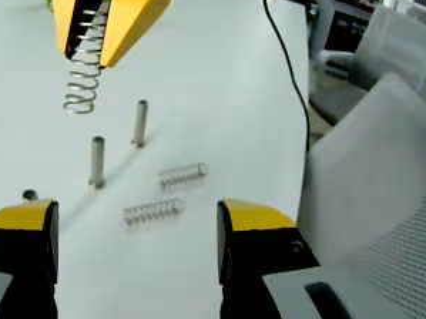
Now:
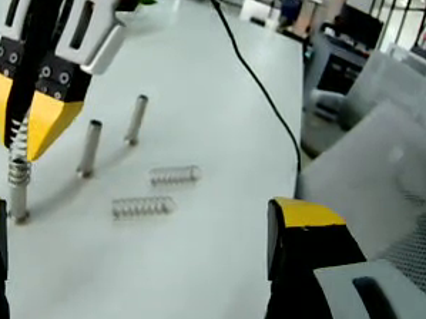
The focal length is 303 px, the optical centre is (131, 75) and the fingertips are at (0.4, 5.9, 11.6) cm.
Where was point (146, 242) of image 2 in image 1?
[159, 247]
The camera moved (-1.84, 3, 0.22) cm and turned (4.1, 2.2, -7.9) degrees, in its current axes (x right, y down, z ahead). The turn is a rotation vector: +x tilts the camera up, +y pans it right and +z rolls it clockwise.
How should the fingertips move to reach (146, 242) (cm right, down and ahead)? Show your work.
In image 1: (159, 247)
Lens distortion: too large to triangulate
Depth: about 21.9 cm
Right of the camera: about 1.3 cm
Down from the camera: about 13.7 cm
Offset = (right, down, depth) - fingertips = (1.3, 13.7, 21.9) - (0.4, 5.9, 11.6) = (0.9, 7.8, 10.3) cm
Is that point where the fingertips would close? no
